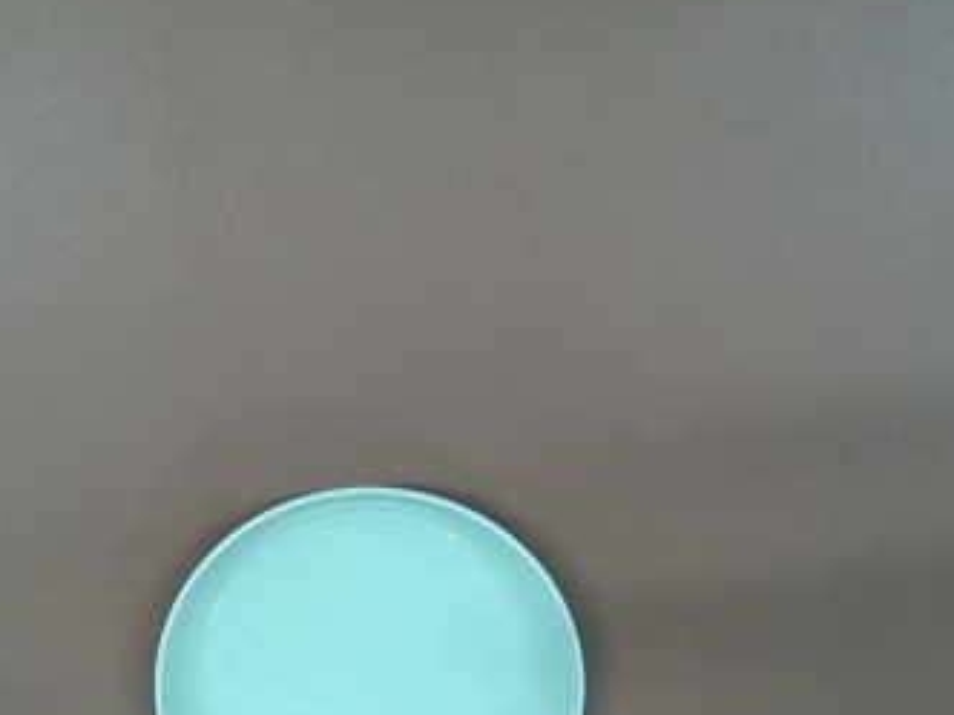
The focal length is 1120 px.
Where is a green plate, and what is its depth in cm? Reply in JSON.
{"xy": [372, 687], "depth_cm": 53.4}
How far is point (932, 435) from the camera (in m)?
0.513
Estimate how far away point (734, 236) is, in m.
0.490
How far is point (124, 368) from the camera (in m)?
0.499
